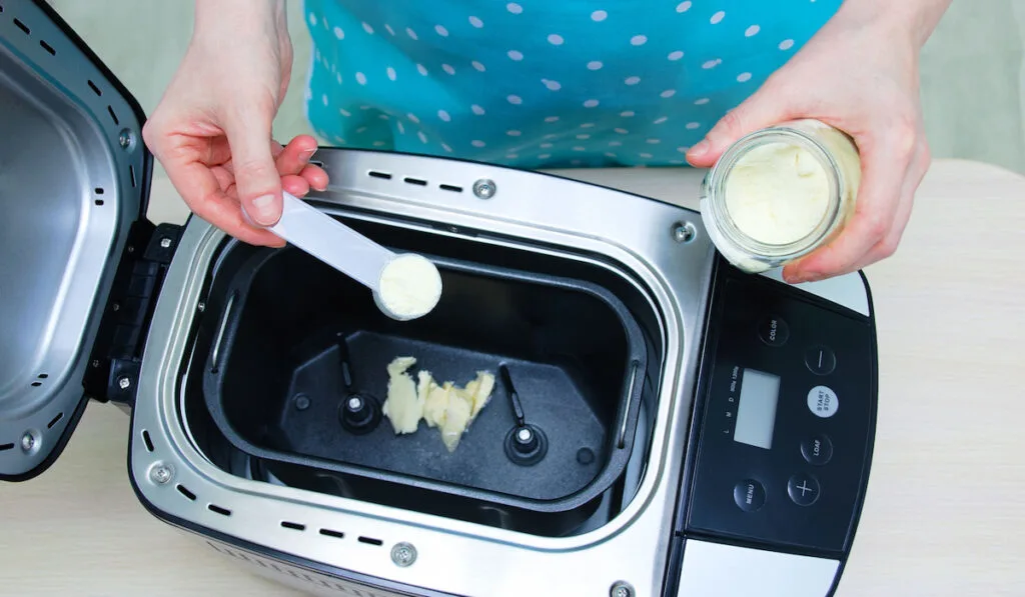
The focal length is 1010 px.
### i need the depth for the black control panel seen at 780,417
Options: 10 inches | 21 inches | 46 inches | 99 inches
21 inches

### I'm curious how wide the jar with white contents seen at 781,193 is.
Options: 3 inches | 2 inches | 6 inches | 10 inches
3 inches

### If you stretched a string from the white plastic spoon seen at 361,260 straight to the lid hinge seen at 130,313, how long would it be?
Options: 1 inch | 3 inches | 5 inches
5 inches

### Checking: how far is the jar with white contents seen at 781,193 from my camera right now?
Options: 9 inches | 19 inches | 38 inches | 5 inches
19 inches

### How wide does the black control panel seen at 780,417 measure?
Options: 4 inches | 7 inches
4 inches

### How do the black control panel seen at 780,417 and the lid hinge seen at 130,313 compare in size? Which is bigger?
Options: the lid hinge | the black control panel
the black control panel

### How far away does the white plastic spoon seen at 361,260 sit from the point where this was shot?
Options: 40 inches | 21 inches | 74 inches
21 inches

